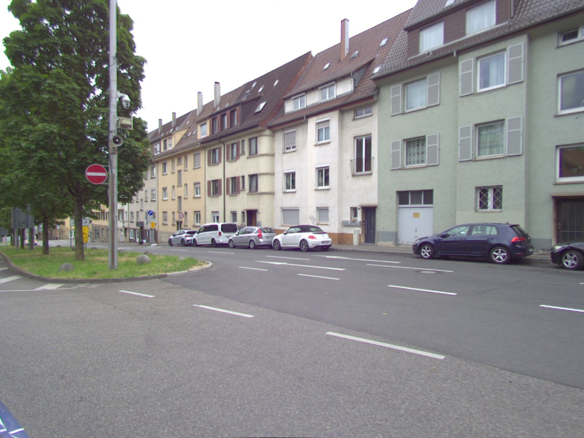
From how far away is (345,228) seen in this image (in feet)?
77.7

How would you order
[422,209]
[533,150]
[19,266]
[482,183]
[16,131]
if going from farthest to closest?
[422,209], [482,183], [533,150], [19,266], [16,131]

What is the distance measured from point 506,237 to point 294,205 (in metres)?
16.2

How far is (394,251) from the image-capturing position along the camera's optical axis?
18.9 m

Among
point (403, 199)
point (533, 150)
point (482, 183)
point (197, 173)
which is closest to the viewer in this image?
point (533, 150)

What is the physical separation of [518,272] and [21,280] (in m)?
15.0

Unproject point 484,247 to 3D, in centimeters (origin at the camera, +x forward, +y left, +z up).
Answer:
(1346, -693, -101)

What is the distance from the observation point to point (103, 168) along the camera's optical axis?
11015mm

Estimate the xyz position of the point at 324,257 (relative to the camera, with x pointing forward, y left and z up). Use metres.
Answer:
(17.42, -1.52, -1.76)

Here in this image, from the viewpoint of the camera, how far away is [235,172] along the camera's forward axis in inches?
1261

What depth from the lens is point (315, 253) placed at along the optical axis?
20.3 metres

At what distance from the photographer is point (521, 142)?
51.8 feet

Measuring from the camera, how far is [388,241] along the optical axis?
69.7ft

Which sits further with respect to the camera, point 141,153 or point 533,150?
point 533,150

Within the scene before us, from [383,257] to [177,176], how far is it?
102ft

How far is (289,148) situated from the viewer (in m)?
28.3

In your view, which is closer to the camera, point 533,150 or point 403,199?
point 533,150

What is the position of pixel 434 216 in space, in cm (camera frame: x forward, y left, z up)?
(1917, -735, 11)

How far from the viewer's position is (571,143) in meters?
14.9

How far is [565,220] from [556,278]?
286 inches

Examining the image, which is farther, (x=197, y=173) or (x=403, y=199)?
(x=197, y=173)

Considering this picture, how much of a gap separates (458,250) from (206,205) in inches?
1058

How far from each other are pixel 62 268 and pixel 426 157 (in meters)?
17.3
